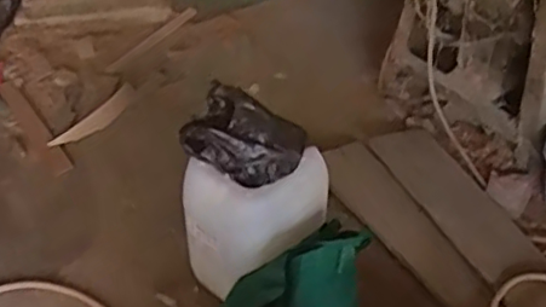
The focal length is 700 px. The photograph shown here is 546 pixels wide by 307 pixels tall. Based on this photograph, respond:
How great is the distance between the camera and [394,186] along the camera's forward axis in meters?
1.820

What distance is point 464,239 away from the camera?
170.9cm

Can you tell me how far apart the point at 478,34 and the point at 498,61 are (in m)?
0.092

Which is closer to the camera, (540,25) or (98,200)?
(540,25)

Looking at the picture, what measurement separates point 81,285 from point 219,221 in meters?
0.449

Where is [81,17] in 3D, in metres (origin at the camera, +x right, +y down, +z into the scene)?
(-0.711, -0.506, 2.568)

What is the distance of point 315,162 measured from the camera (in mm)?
1482

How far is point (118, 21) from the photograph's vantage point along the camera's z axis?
2.655 meters

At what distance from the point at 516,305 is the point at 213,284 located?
2.189ft

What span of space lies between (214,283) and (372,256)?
43.6 centimetres

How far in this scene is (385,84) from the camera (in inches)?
88.14

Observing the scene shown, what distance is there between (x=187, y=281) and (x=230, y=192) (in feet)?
1.017

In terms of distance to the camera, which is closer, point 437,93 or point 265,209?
point 265,209

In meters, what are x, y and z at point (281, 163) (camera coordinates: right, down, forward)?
(0.017, 0.021, 1.408)

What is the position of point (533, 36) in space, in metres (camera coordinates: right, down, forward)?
(0.641, -0.288, 1.750)

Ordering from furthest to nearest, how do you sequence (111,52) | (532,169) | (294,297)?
(111,52) → (532,169) → (294,297)

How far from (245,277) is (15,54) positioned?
1514 millimetres

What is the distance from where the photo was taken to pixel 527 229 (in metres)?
1.842

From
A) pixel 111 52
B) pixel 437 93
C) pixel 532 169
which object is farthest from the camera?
pixel 111 52

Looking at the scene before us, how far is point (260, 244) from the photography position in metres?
1.485

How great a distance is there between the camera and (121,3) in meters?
2.590

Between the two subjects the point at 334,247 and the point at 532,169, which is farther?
the point at 532,169

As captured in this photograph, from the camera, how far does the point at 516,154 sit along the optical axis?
6.359ft
